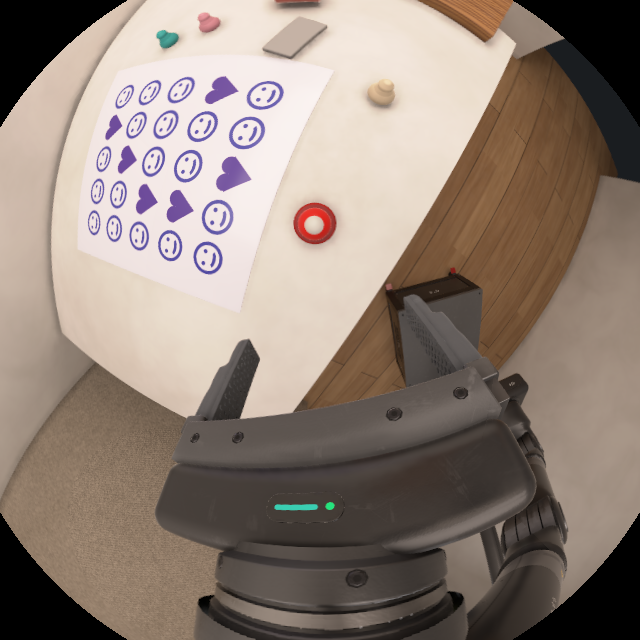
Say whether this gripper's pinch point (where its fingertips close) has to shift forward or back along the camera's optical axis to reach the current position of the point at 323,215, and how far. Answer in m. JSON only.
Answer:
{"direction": "forward", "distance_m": 0.200}

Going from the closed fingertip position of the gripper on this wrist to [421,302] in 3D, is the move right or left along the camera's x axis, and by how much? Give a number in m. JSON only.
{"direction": "right", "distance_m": 0.057}

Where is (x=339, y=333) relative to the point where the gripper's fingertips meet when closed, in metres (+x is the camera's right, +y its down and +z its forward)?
(0.039, 0.023, 0.353)

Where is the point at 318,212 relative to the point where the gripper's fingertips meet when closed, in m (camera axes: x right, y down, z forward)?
(-0.007, -0.190, 0.198)

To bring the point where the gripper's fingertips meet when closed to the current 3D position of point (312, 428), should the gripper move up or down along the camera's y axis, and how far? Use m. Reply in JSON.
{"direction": "down", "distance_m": 0.025}

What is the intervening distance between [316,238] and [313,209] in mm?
52

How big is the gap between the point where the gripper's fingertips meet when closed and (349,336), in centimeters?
122.4

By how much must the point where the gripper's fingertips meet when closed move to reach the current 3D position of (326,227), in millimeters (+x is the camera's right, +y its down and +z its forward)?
(6, -166, 209)

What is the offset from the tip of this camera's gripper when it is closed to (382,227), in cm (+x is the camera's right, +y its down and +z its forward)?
(11.5, -18.4, 24.0)

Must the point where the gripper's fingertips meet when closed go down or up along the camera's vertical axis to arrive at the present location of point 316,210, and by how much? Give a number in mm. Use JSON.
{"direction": "up", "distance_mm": 194}

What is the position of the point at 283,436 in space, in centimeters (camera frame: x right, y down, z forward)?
(-1.1, 3.5, 6.1)

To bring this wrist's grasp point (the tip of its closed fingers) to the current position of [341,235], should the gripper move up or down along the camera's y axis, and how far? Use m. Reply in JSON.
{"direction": "up", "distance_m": 0.167}

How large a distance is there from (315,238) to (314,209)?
0.052m

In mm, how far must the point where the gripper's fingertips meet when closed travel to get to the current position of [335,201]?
315

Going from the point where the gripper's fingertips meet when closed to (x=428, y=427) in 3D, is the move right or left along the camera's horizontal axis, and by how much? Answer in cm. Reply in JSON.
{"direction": "right", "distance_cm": 2.4}

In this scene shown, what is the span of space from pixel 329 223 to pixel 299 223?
0.171ft

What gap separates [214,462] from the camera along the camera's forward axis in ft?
0.186

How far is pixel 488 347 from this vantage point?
1.410 metres

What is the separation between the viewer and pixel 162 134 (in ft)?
0.910

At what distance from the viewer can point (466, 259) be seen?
1.105 metres
